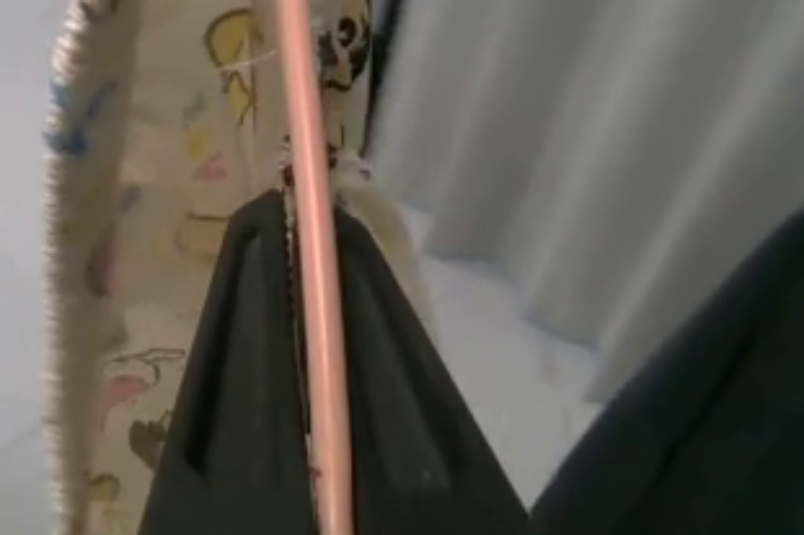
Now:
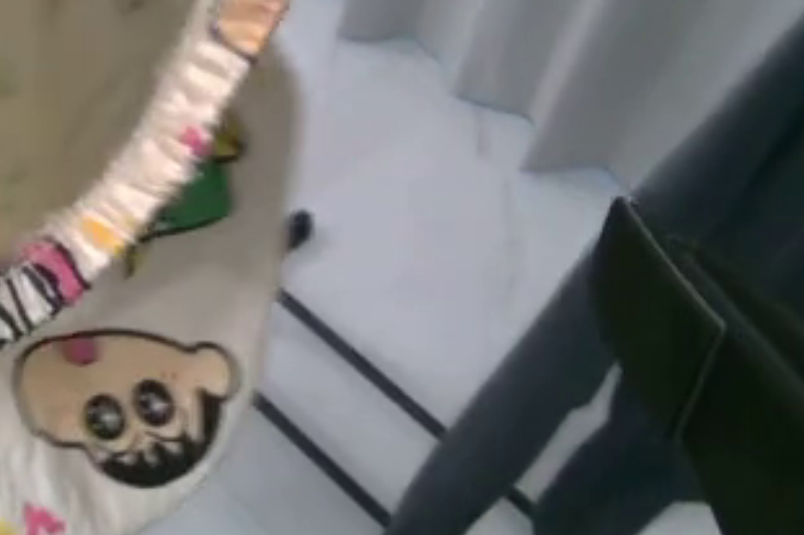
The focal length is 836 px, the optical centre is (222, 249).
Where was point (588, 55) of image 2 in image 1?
[652, 300]
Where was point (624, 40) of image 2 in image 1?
[687, 290]
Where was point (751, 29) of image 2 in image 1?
out of view
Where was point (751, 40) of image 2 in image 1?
out of view
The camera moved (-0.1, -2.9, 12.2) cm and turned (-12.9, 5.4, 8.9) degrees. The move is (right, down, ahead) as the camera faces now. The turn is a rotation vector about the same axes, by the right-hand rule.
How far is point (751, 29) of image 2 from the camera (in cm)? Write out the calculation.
Same point in image 1: out of view, so can't triangulate
Depth by eye: about 108.0 cm
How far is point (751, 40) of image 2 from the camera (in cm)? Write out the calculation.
Same point in image 1: out of view, so can't triangulate
Depth by eye: about 108.4 cm
